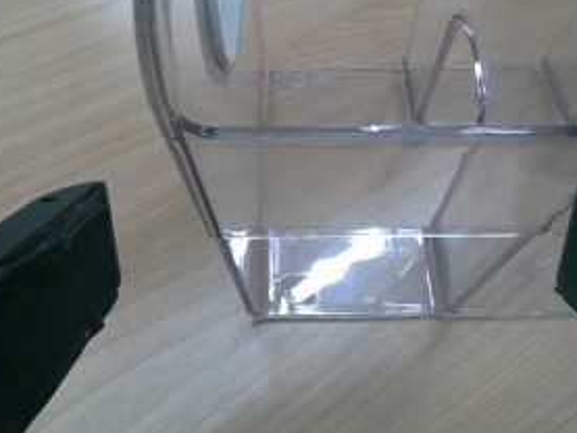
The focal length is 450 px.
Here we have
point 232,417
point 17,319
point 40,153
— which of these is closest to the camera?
point 17,319

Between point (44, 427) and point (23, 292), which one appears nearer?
point (23, 292)

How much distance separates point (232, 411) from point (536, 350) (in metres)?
0.120

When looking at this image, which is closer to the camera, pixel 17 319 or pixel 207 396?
pixel 17 319

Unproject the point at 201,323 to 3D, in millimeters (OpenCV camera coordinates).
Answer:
(-35, 43, 186)

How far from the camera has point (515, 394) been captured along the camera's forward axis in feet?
0.551

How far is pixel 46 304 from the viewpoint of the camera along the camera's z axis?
2.82 inches

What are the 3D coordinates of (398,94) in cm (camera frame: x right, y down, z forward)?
(6.0, -6.6, 24.2)

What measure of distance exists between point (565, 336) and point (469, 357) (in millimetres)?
41

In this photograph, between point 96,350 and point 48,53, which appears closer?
point 96,350

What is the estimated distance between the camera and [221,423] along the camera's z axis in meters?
0.168

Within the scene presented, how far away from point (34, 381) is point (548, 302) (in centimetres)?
18.6

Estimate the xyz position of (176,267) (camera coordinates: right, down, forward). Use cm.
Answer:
(-4.8, 2.2, 19.9)

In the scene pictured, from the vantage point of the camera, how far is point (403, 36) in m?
0.264

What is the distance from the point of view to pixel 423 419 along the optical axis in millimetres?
166

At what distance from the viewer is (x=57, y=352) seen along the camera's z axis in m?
0.075

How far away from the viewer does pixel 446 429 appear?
0.164 m

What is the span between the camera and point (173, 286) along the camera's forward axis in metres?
0.195

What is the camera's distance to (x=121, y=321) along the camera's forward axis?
0.188 meters

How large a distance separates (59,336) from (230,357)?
0.111 meters

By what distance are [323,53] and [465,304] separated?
0.523ft

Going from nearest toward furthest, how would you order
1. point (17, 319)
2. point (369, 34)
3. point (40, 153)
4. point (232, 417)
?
1. point (17, 319)
2. point (232, 417)
3. point (40, 153)
4. point (369, 34)

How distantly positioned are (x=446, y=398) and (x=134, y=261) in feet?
0.457
